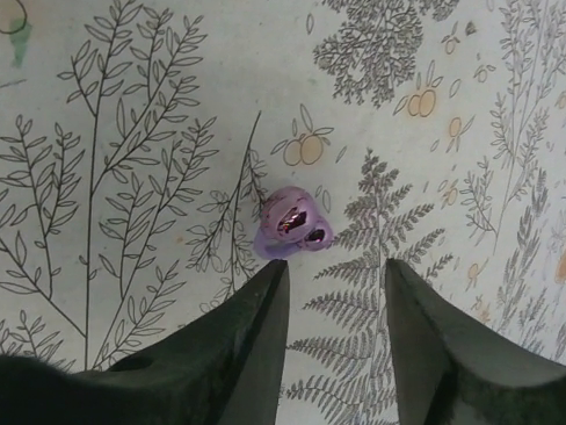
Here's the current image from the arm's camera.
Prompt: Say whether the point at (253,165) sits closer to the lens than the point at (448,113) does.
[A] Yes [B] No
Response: A

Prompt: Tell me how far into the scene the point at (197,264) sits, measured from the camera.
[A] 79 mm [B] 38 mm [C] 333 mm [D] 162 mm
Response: D

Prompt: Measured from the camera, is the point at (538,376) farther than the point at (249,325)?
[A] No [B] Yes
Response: A

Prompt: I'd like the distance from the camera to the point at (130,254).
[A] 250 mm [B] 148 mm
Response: B

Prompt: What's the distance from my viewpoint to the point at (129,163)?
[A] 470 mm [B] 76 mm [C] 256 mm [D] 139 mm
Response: D

